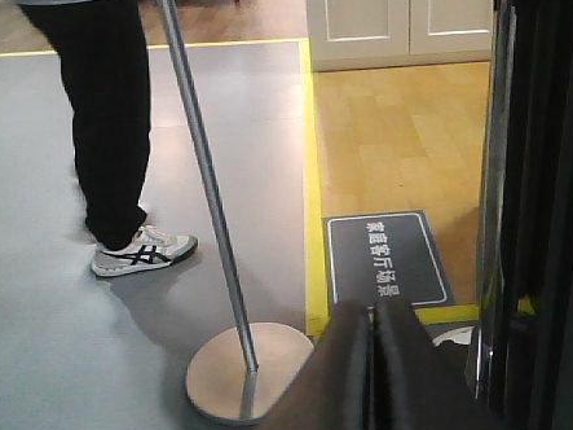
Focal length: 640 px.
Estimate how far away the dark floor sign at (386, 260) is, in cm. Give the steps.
True size ≈ 29.7 cm
Edge pixels: (329, 265), (437, 257)
Apparent size = √((437 − 329)² + (265 − 257)²) = 108 px
Distance = focal length × true size ÷ apparent size = 640 × 29.7 ÷ 108 = 176.0 cm
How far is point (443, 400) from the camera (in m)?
0.082
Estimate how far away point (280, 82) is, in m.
3.050
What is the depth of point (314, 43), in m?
3.110
